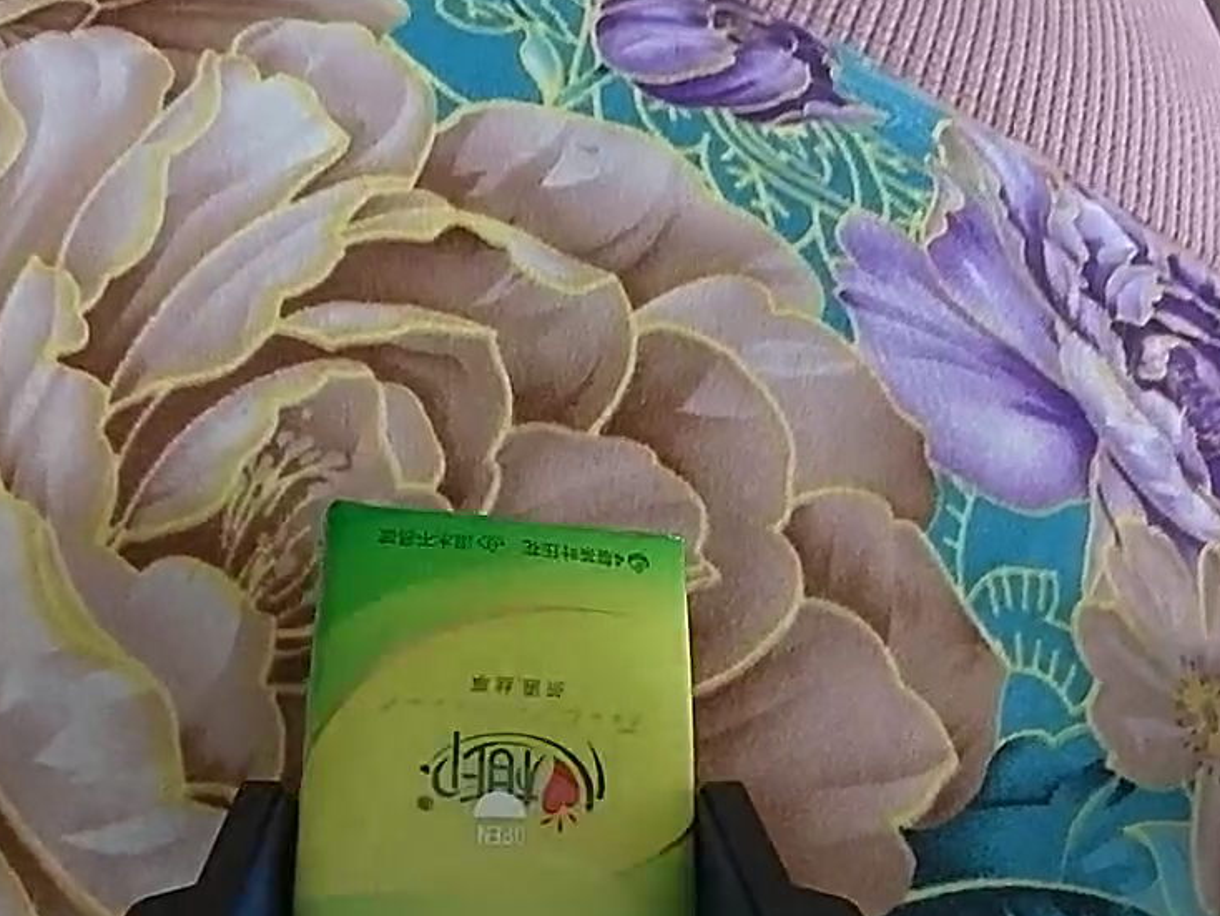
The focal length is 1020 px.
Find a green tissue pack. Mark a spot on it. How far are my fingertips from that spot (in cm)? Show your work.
Where the fingertips would meet: pixel (481, 816), depth: about 13.1 cm
Green tissue pack: pixel (491, 863), depth: about 10.5 cm
Forward = object depth - fingertip depth = 10.5 - 13.1 = -2.6 cm
Right of the fingertips: about 0.1 cm
Down from the fingertips: about -0.2 cm
Total distance = sqrt(forward^2 + right^2 + down^2) = sqrt((-2.6)^2 + 0.1^2 + (-0.2)^2) = 2.6 cm
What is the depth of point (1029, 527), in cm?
19.1
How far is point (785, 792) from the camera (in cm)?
15.8
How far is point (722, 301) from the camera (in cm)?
20.2
